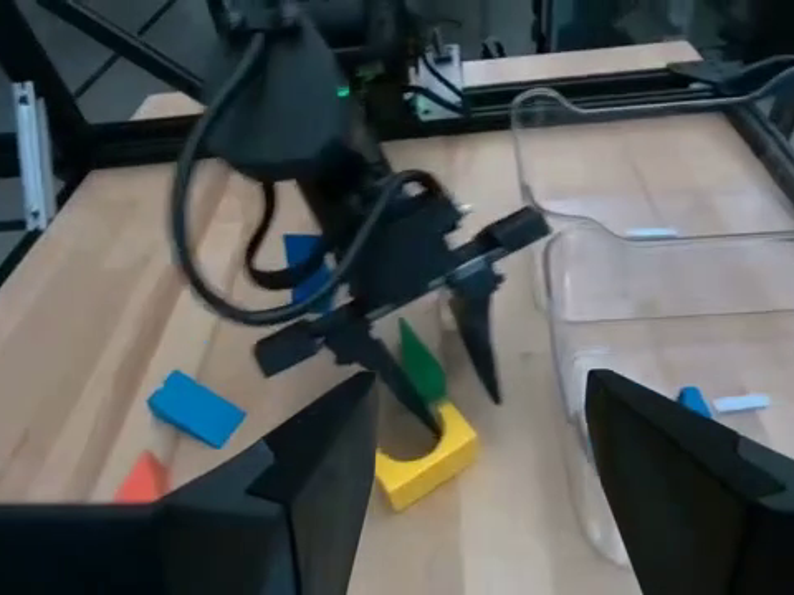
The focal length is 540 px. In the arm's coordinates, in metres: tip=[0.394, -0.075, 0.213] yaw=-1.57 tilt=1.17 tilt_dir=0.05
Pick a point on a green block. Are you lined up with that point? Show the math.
Green block: at (424, 364)
Where the gripper would land, going straight down: below the picture
Offset right in the picture ≈ -0.039 m
Offset up in the picture ≈ 0.157 m
Picture right, in the arm's axes = (cos(yaw), sin(yaw)) = (cos(-1.57), sin(-1.57)) = (0.001, -1.000)
Picture up, in the arm's axes = (-sin(yaw), cos(yaw)) = (1.000, 0.001)
Move = offset right × picture right + offset up × picture up = -0.039 × (0.001, -1.000) + 0.157 × (1.000, 0.001) = (0.157, 0.039) m
Goal = tip + move = (0.394, -0.075) + (0.157, 0.039) = (0.551, -0.036) m
Length of the move = √(0.157² + 0.039²) = 0.162 m
Lined up (within 0.02 m)? 0.162 ≥ 0.02, so no
